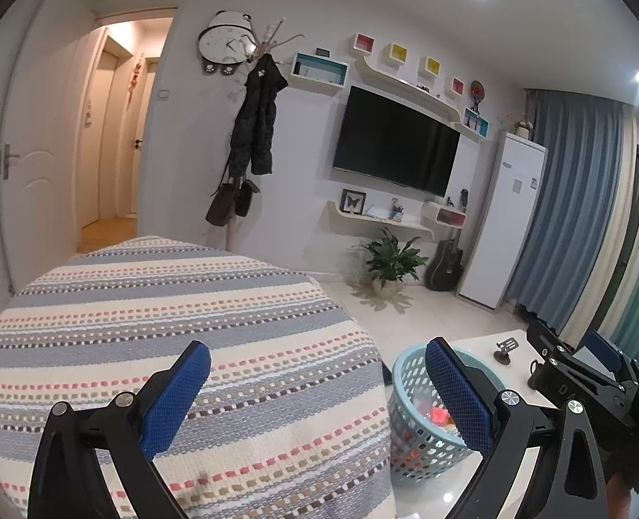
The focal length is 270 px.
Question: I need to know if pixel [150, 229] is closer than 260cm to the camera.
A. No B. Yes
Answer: B. Yes

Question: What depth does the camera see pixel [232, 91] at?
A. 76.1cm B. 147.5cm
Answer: B. 147.5cm

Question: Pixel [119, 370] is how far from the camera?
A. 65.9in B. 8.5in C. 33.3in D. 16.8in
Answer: B. 8.5in

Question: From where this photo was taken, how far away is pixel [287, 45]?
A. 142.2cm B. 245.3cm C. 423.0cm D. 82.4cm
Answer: A. 142.2cm

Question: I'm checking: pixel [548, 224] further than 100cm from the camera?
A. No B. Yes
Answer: B. Yes

